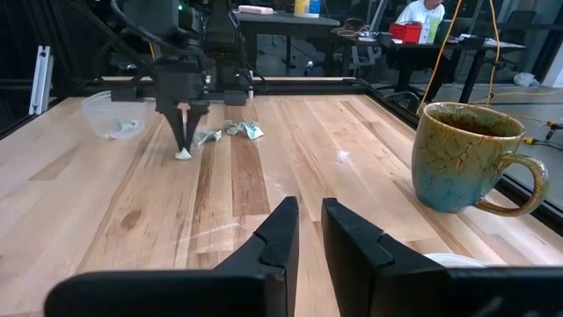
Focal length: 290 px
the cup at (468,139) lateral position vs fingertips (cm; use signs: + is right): +16.9
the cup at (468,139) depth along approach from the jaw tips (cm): 17.4
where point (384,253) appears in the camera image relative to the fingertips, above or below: below
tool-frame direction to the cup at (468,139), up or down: down
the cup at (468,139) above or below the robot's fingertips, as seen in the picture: above
